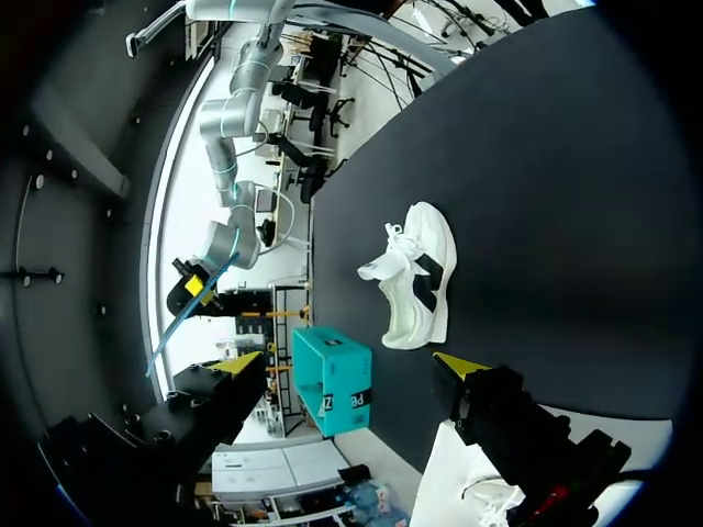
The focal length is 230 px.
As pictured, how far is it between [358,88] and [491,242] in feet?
10.70

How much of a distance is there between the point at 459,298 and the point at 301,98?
3.26m

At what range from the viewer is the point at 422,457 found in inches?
16.38

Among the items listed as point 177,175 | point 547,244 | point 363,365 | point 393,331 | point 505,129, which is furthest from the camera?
point 177,175

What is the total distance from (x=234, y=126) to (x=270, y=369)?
2.88 metres

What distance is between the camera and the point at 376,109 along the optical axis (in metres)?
2.10

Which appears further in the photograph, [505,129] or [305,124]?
[305,124]

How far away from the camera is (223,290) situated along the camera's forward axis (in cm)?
303.2

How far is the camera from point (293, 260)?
3504 millimetres

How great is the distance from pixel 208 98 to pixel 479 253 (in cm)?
488.1

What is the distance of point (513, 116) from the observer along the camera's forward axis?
0.26 metres

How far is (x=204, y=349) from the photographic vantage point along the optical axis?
2.86 meters

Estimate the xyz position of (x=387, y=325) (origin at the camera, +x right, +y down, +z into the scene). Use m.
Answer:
(0.102, 0.151, 0.606)

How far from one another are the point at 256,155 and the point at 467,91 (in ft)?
12.09

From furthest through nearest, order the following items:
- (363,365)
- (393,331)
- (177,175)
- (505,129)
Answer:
1. (177,175)
2. (363,365)
3. (393,331)
4. (505,129)

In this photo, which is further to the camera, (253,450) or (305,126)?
(305,126)

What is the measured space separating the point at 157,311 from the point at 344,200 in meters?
3.39

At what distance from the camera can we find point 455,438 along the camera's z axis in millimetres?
229

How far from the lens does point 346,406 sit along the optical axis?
61.5 centimetres

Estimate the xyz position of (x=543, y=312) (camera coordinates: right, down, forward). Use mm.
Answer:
(281, 62, 245)

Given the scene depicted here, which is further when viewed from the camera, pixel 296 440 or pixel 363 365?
pixel 296 440

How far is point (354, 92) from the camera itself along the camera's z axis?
102.51 inches

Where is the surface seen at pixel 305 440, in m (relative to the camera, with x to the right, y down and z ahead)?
(-0.653, 2.595, 2.770)
